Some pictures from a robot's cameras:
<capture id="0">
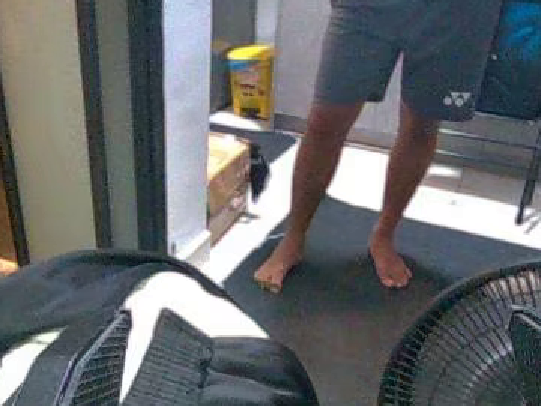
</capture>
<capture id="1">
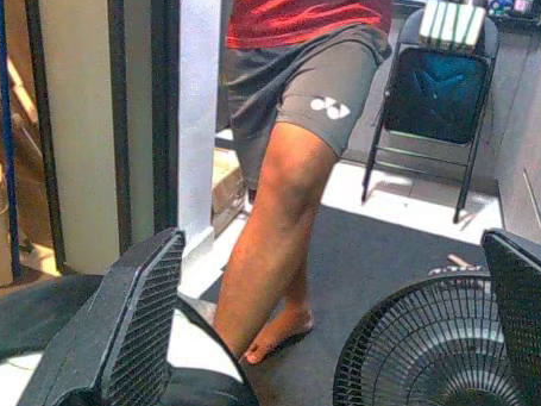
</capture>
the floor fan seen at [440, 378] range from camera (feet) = 1.9
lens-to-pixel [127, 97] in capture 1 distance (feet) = 3.5
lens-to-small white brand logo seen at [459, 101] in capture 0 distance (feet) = 4.6
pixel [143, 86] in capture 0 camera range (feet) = 3.9
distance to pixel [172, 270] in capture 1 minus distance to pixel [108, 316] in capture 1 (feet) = 0.1
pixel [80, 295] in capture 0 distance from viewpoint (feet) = 1.5
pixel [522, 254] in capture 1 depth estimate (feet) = 0.3
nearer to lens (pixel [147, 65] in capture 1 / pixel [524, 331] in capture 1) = pixel [524, 331] in capture 1
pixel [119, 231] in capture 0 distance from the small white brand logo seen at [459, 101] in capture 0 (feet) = 2.6
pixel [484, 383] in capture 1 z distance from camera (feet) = 1.8
